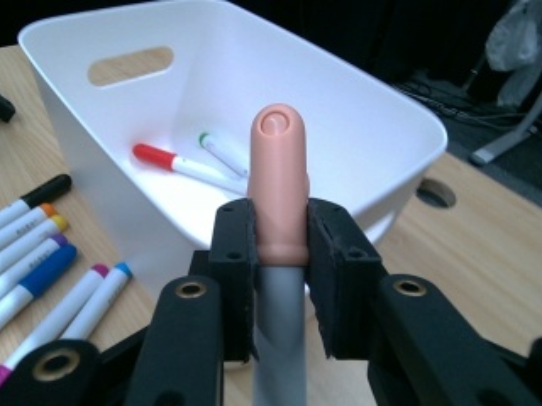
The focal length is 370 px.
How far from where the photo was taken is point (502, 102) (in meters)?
1.52

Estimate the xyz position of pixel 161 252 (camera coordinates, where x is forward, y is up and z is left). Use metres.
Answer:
(0.185, -0.026, 0.056)

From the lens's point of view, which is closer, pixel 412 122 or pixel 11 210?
pixel 412 122

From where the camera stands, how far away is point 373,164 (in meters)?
0.28

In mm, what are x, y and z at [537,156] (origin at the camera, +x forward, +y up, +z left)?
(1727, 210, -1199)

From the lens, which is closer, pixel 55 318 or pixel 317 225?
pixel 317 225

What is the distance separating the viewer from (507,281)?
343 mm

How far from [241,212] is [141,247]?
144 millimetres

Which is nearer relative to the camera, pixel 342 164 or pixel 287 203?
pixel 287 203

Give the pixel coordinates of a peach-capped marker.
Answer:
(280, 181)

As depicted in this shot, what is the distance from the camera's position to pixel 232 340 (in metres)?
0.08

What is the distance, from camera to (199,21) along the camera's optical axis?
1.086 feet

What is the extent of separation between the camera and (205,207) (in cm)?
34.3

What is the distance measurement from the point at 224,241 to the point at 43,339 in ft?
0.73

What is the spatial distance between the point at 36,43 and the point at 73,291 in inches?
7.10

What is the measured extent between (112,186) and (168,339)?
16.3 cm

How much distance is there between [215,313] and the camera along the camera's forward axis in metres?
0.06

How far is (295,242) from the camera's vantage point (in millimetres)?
100
